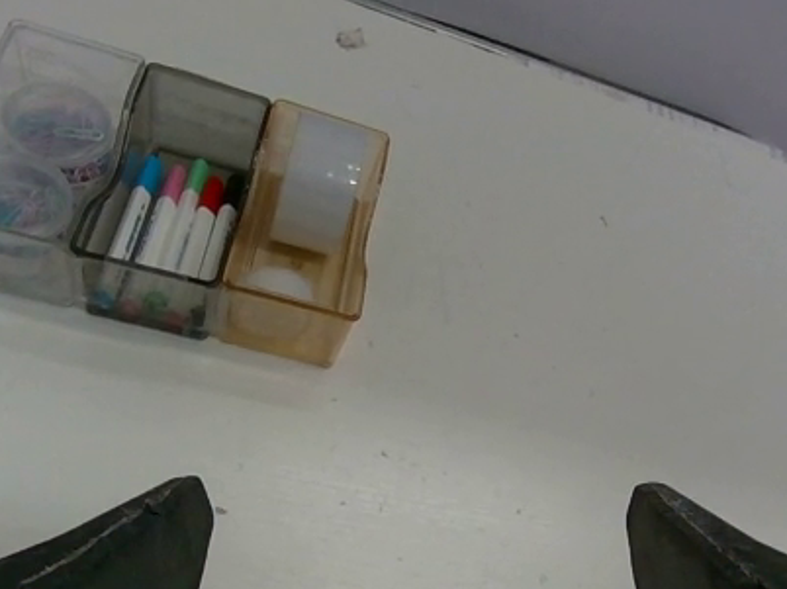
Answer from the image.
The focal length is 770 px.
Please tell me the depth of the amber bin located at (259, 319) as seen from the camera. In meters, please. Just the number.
0.45
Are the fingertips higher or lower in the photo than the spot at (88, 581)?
higher
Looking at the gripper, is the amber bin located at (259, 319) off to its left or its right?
left
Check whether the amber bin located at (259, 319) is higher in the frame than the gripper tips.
yes
